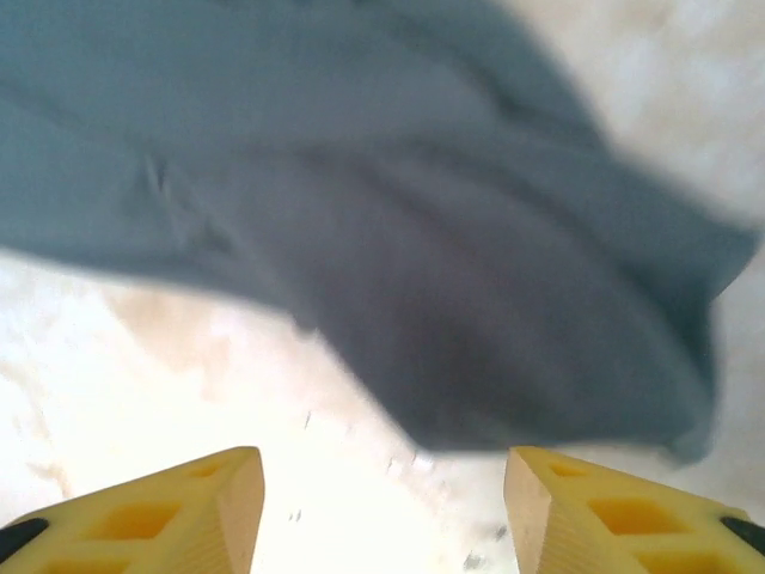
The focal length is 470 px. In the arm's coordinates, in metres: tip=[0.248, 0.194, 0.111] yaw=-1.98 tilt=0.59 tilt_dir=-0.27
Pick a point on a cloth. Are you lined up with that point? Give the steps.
Cloth: pixel (384, 170)
Spot straight below the gripper: (406, 411)
Error right in the picture ~ -0.008 m
Error up in the picture ~ 0.102 m
Picture right, in the arm's axes = (cos(yaw), sin(yaw)) = (cos(-1.98), sin(-1.98)) = (-0.398, -0.917)
Picture up, in the arm's axes = (-sin(yaw), cos(yaw)) = (0.917, -0.398)
Move = error right * picture right + error up * picture up = -0.008 * (-0.398, -0.917) + 0.102 * (0.917, -0.398) = (0.097, -0.033) m
Target = tip + move = (0.248, 0.194) + (0.097, -0.033) = (0.345, 0.161) m
Length of the move = sqrt(0.097**2 + (-0.033)**2) = 0.102 m
Lined up (within 0.02 m)? 0.102 >= 0.02, so no
